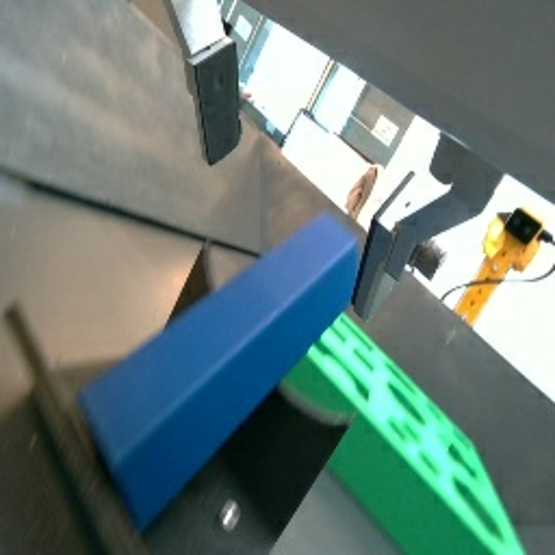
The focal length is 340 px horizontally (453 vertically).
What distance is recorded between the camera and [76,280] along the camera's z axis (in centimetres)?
24.3

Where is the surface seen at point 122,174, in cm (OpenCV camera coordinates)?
(-16.4, -8.5, 37.1)

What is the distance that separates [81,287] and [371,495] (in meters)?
0.25

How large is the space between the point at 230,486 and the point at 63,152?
273 millimetres

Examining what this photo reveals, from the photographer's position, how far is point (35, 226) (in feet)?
0.84

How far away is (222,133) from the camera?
0.15 metres

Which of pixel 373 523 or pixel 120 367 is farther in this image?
pixel 373 523

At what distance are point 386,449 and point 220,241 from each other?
342 millimetres

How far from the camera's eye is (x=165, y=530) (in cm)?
14.9

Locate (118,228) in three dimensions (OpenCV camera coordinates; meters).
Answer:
(-0.157, -0.037, 0.345)

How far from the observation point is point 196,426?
0.13 m

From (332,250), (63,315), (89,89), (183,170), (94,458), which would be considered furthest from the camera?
(183,170)

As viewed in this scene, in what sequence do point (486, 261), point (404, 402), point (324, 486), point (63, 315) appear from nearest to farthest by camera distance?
1. point (63, 315)
2. point (324, 486)
3. point (404, 402)
4. point (486, 261)

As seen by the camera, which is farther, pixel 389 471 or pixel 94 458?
pixel 389 471

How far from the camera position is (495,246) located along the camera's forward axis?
56.8 cm

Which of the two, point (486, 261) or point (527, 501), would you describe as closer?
point (527, 501)

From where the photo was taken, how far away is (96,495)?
108mm

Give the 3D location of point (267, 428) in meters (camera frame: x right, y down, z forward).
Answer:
(-0.002, 0.064, 0.190)

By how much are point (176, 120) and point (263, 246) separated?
25.2 cm

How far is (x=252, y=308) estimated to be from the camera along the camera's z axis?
156 mm

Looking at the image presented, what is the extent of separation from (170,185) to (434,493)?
379 mm

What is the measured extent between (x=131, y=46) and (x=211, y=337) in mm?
381

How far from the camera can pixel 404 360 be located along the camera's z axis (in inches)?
21.77
